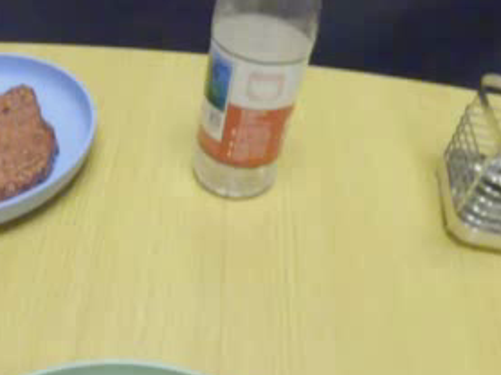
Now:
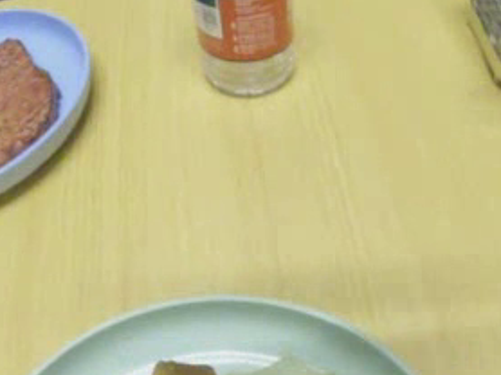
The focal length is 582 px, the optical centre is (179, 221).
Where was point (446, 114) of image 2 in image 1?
[395, 247]
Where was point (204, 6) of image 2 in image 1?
[213, 107]
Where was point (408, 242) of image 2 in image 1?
[334, 351]
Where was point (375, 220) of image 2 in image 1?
[310, 328]
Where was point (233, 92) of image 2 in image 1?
[214, 191]
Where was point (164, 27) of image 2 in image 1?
[169, 114]
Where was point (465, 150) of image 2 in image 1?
[404, 282]
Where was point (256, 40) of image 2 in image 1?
[249, 150]
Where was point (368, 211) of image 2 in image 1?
[306, 319]
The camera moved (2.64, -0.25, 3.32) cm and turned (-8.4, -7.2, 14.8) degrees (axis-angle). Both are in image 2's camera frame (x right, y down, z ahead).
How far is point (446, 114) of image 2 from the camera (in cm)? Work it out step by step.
Same point in image 1: (395, 247)
Lens distortion: too large to triangulate
Estimated depth ≈ 34.3 cm
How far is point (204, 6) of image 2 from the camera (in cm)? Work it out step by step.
Same point in image 1: (213, 107)
Lens distortion: too large to triangulate
Estimated depth ≈ 32.0 cm
